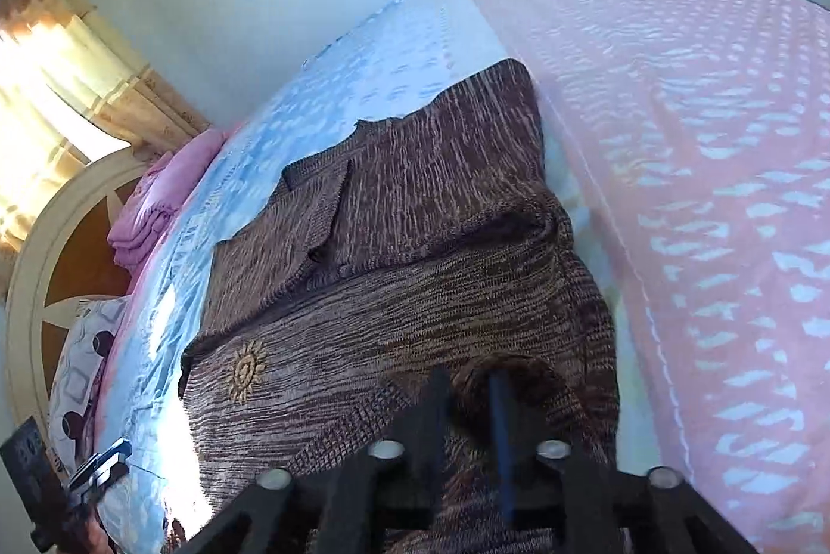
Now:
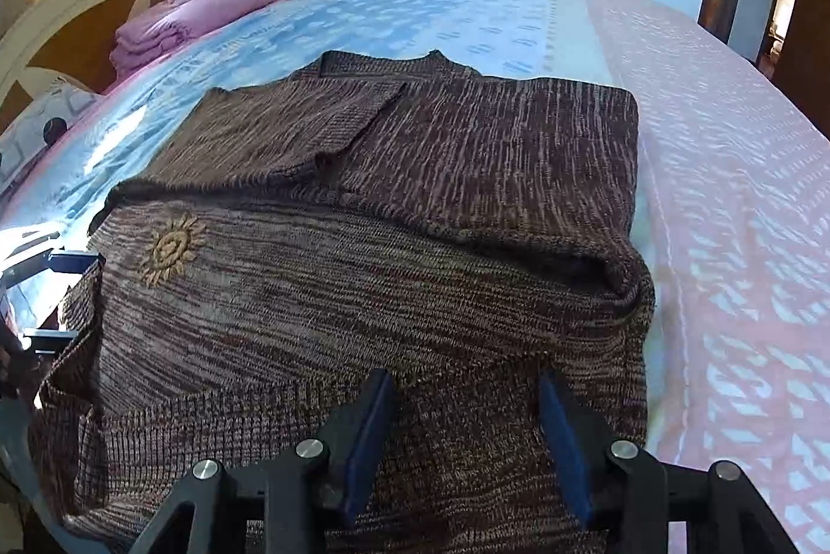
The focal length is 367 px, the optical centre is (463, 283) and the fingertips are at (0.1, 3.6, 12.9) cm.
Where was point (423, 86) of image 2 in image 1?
[362, 155]
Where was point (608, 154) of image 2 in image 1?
[508, 123]
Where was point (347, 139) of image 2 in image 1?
[327, 229]
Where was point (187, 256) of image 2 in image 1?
[259, 369]
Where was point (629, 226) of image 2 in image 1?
[539, 170]
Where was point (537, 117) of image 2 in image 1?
[447, 129]
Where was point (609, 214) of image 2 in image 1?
[514, 172]
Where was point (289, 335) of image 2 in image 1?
[343, 379]
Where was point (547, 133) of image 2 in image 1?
[456, 137]
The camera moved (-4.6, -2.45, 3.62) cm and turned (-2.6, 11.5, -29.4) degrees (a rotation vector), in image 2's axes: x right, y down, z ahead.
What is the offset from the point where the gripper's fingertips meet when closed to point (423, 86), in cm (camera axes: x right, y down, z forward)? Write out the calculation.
In image 1: (362, 155)
Lens distortion: significant, but it mostly cancels in the depth
Without the rotation = (362, 155) rotated by (2.6, -11.5, 29.4) degrees = (367, 73)
Parallax in x = 367 − 423 = -56 px
Pixels from centre = 367 − 463 = -96 px
Depth = (focal length × move right − pixels from centre × move ahead) / parallax = (367 × (-4.6) − (-96) × 3.62) / (-56) = (-1688.2 − (-347.52)) / (-56) = -1340.68 / (-56) = 23.9 cm
Right of the camera ≈ -3.0 cm
Down from the camera ≈ -14.4 cm
From the fingertips = (right, down, depth) − fingertips = (-3.0, -14.4, 23.9) − (0.1, 3.6, 12.9) = (-3.1, -18.0, 11.0) cm
Between the fingers? no
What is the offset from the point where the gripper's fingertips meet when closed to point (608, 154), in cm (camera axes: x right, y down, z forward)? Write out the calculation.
In image 1: (508, 123)
Lens distortion: significant, but it mostly cancels in the depth
Without the rotation = (508, 123) rotated by (2.6, -11.5, 29.4) degrees = (514, 132)
Parallax in x = 514 − 608 = -94 px
Pixels from centre = 514 − 463 = 51 px
Depth = (focal length × move right − pixels from centre × move ahead) / parallax = (367 × (-4.6) − 51 × 3.62) / (-94) = (-1688.2 − 184.62) / (-94) = -1872.82 / (-94) = 19.9 cm
Right of the camera ≈ 8.8 cm
Down from the camera ≈ -7.8 cm
From the fingertips = (right, down, depth) − fingertips = (8.8, -7.8, 19.9) − (0.1, 3.6, 12.9) = (8.7, -11.4, 7.0) cm
Between the fingers? no
